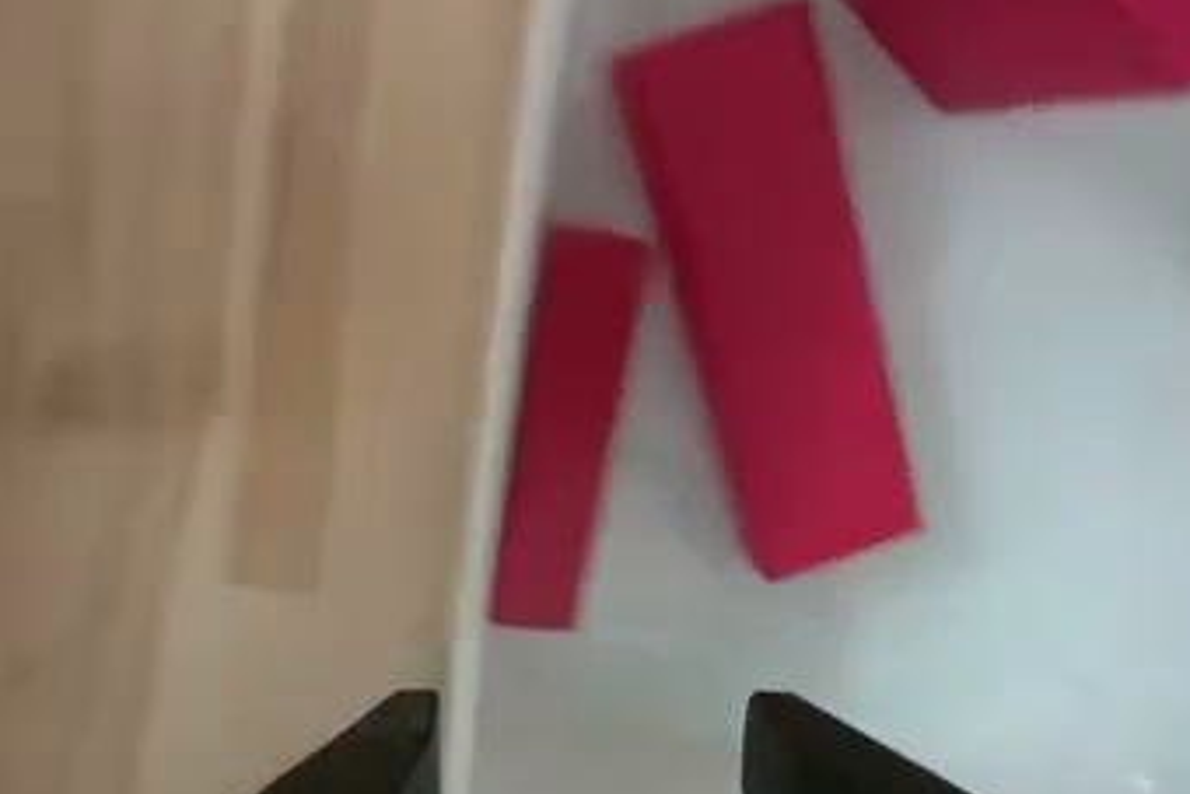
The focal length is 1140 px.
Operator: gripper aperture needed for the longer red block located at (589, 260)? Measure in inches. Answer in a sentence.
Robot: The longer red block located at (589, 260) is roughly 0.6 inches across.
Operator: i need the depth for the longer red block located at (589, 260)
Measure in inches. Answer in a sentence.
Robot: The distance from the camera to the longer red block located at (589, 260) comes out to 7.3 inches.
Operator: depth of the orange-red cube block located at (1027, 5)
Measure in inches. Answer in a sentence.
Robot: The picture puts the orange-red cube block located at (1027, 5) at a depth of 5.8 inches.
Operator: From the image, estimate how long the longer red block located at (589, 260) really is. Measure in inches. Answer in a sentence.
Robot: The longest side of the longer red block located at (589, 260) is approximately 2.8 inches.
Operator: Distance, the longer red block located at (589, 260) to the orange-red cube block located at (1027, 5)? Measure in inches. Answer in a sentence.
Robot: The distance of the longer red block located at (589, 260) from the orange-red cube block located at (1027, 5) is about 2.8 inches.
